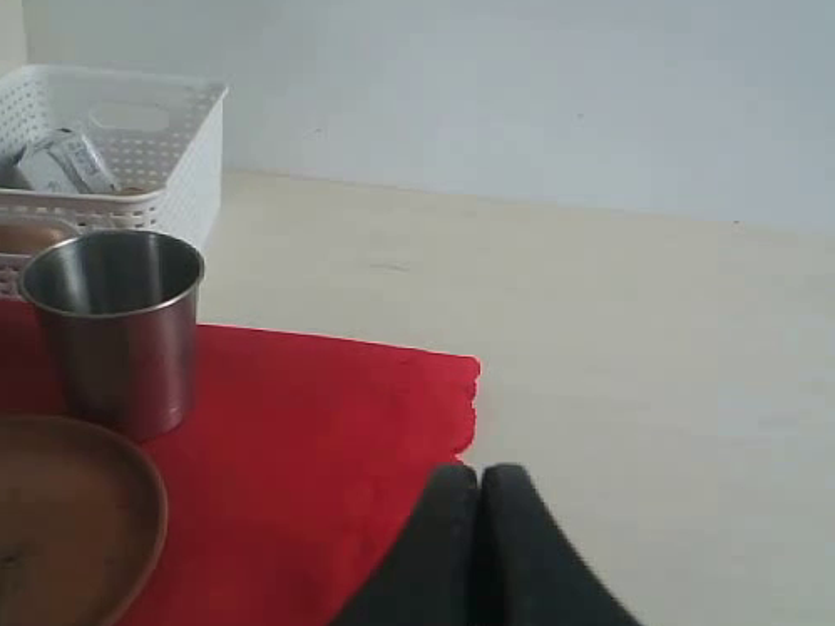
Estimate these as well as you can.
distance from the white lattice basket @ (154,126) to the round brown plate @ (54,507) (centimetres)	35
true length of the cup (centimetres)	9
